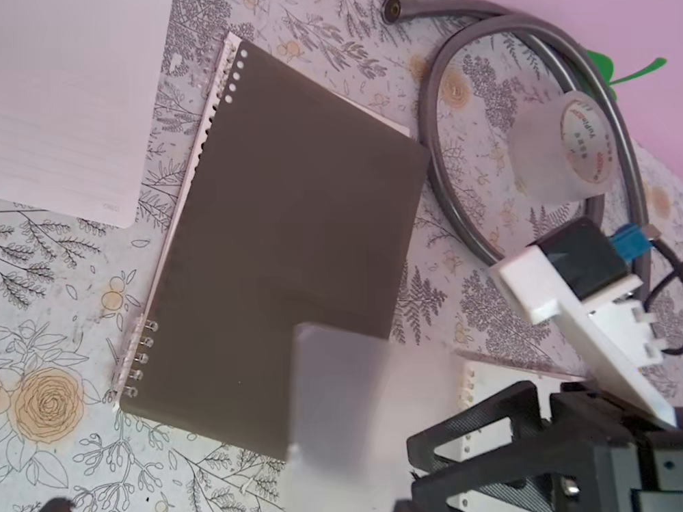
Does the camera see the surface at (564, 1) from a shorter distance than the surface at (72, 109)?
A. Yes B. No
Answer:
B
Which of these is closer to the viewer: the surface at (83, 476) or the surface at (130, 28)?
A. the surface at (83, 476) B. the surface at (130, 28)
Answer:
A
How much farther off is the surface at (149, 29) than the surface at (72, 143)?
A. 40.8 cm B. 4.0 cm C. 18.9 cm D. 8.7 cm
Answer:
B
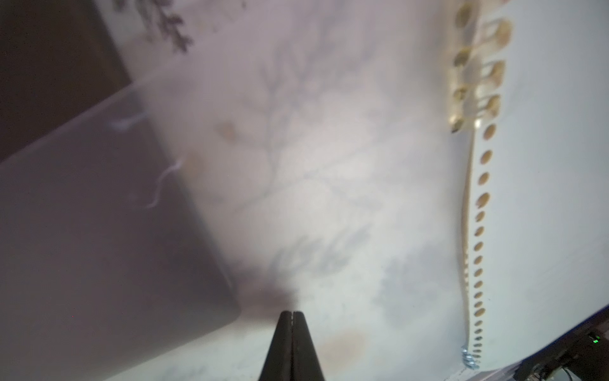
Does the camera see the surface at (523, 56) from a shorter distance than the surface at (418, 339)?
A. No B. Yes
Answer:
B
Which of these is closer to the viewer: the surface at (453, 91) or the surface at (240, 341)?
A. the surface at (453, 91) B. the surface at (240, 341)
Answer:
A
